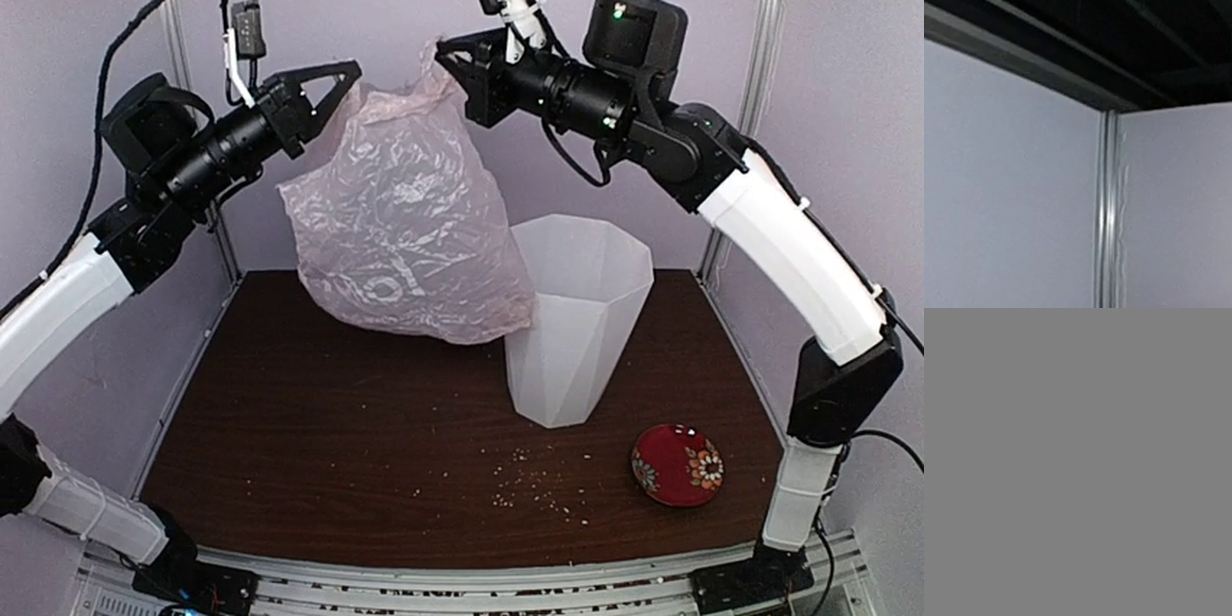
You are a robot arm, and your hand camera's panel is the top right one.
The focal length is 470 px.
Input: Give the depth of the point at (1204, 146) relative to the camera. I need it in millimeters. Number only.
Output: 852
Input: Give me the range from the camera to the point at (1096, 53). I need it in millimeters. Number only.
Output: 3431
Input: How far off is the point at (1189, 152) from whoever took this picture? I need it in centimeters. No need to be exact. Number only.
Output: 87
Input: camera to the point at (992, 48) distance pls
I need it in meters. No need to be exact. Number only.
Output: 3.01
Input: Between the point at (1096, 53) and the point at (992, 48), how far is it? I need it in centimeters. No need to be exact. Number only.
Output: 82
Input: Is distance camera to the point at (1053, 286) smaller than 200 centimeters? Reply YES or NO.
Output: YES
